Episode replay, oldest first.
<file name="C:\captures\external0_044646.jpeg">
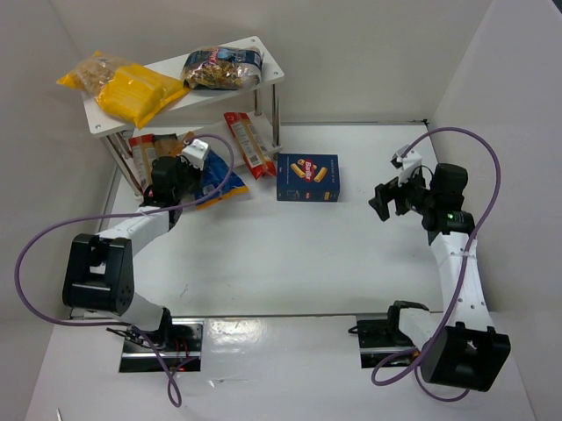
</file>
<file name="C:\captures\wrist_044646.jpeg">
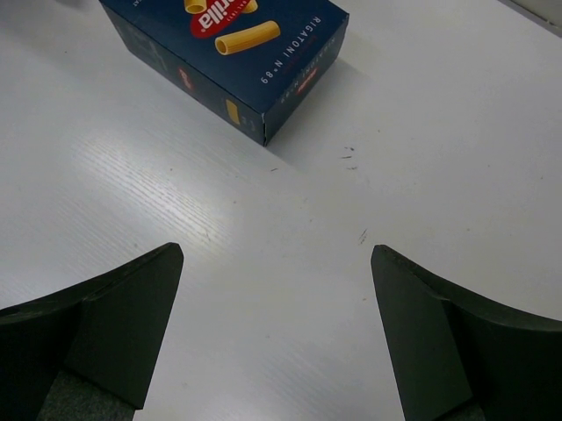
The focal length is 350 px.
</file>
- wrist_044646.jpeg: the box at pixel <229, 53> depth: 0.310 m
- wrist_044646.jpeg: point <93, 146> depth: 0.360 m
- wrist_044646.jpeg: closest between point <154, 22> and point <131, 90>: Point <154, 22>
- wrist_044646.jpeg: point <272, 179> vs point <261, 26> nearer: Point <261, 26>
